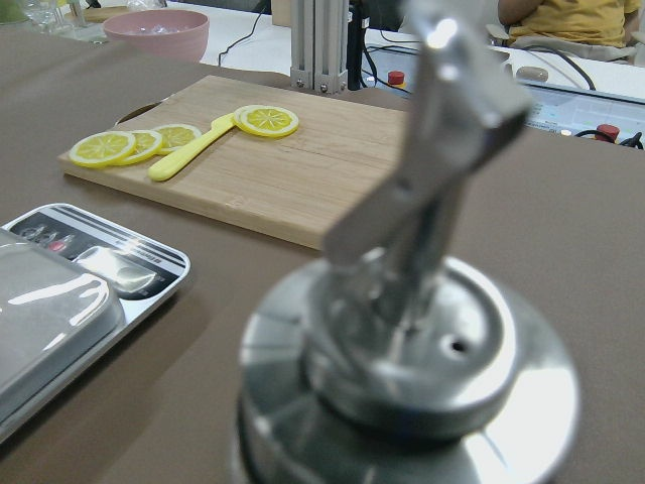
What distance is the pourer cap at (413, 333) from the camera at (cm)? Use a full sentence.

The camera is separated from the pourer cap at (413, 333) by 15.3 centimetres.

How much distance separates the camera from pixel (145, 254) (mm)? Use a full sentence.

Measured from the camera, pixel (145, 254) is 306 millimetres away.

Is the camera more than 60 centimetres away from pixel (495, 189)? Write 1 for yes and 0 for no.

0

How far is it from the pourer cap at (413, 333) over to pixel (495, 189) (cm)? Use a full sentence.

As the crow flies, the pourer cap at (413, 333) to pixel (495, 189) is 29.9 centimetres.

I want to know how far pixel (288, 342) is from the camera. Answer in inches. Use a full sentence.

The z-distance from the camera to pixel (288, 342) is 6.6 inches.

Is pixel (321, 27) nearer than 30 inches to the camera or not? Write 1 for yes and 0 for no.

1

